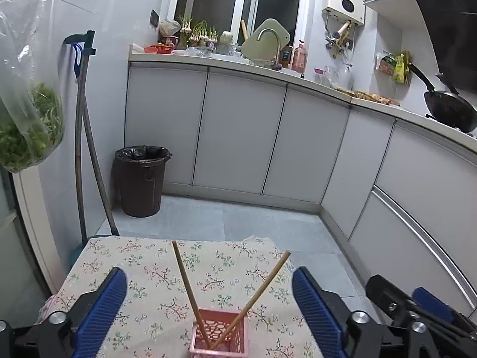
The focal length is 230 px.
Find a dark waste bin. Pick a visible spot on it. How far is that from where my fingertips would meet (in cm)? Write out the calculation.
Where the fingertips would meet: pixel (210, 269), depth ≈ 13.1 cm
Dark waste bin: pixel (138, 166), depth ≈ 97.4 cm
Ahead = object depth − fingertip depth = 97.4 − 13.1 = 84.3 cm
Right of the fingertips ≈ -31.6 cm
Down from the fingertips ≈ -22.3 cm
Straight-line distance = √(ahead² + right² + down²) = √(84.3² + (-31.6)² + (-22.3)²) = 92.7 cm
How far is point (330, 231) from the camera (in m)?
1.27
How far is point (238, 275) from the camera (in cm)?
51.3
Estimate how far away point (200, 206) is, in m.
1.30
